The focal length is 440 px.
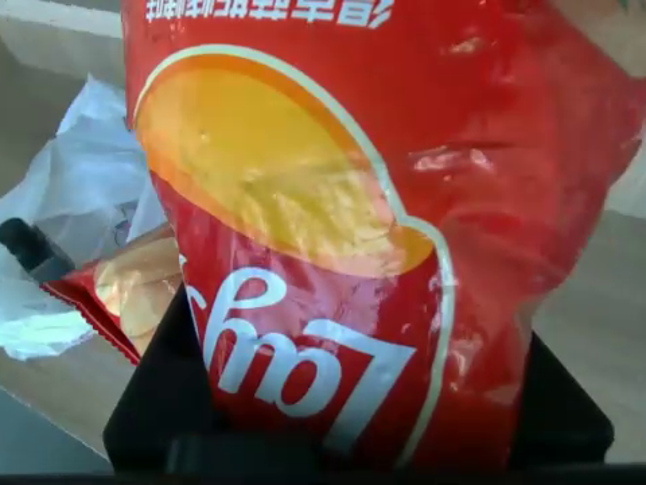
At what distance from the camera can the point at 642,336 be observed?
1.560 ft

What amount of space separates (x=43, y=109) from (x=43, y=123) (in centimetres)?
3.9

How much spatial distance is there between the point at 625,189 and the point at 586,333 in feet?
0.560

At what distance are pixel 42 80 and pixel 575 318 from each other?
3.046 ft

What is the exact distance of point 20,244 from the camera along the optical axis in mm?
445

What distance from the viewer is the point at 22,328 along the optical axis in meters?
0.465

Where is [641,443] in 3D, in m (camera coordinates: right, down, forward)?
(0.286, 0.182, 0.422)

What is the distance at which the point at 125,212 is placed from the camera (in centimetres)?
56.8

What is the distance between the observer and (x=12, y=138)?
0.697 metres

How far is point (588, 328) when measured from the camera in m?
0.483

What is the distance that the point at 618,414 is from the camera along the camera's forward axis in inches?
17.15

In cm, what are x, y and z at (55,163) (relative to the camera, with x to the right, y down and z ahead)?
(-37.1, -11.0, 58.0)

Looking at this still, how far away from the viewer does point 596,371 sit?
18.02 inches

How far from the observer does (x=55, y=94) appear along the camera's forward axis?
0.751 metres

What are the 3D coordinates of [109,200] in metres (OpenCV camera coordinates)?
(-0.293, -0.058, 0.581)
